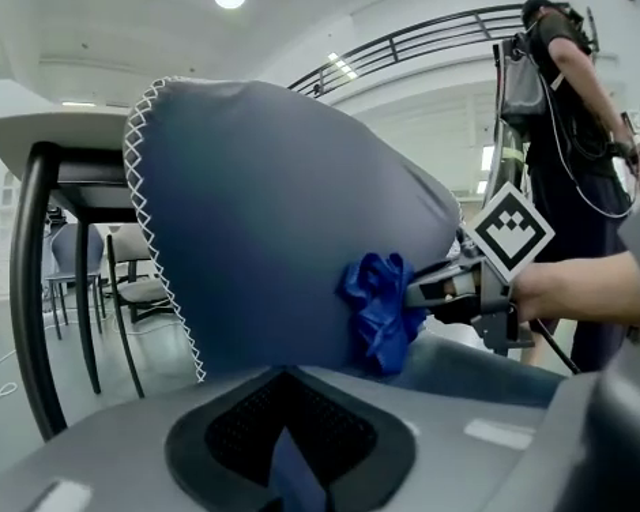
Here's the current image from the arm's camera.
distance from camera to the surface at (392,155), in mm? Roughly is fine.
353 mm
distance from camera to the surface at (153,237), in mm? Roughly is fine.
116 mm
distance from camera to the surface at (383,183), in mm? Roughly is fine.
302 mm
